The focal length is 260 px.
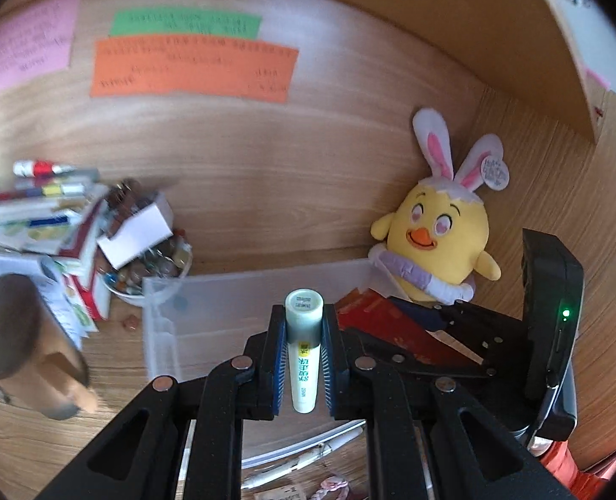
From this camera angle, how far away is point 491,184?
0.30 meters

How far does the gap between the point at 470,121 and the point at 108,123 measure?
1.668ft

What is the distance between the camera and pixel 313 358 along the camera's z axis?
0.394 feet

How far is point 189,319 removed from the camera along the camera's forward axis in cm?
24.7

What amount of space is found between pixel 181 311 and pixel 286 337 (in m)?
0.17

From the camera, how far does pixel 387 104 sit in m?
0.29

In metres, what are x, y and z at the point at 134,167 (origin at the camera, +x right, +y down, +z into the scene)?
(-0.186, -0.089, 0.225)

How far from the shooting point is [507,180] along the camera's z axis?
29.8 cm

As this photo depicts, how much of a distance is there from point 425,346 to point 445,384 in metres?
0.13

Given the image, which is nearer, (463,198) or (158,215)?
(158,215)

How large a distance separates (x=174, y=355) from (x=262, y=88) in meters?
0.28

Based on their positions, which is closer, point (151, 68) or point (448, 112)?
point (151, 68)

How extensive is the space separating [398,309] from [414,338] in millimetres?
30

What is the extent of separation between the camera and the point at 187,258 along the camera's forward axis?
254 mm

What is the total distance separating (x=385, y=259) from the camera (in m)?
0.35

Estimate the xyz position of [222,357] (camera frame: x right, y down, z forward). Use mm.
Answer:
(-85, 108, 237)

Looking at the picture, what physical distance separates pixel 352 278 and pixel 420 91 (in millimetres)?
272

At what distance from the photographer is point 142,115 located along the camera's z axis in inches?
7.67

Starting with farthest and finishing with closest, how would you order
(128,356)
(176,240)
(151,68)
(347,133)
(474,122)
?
(474,122)
(347,133)
(176,240)
(128,356)
(151,68)

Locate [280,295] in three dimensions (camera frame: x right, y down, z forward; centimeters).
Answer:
(-3.0, 4.9, 27.5)

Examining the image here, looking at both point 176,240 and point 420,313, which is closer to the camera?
point 420,313

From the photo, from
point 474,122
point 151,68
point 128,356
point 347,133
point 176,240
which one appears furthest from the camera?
point 474,122

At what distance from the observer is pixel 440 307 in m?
0.19
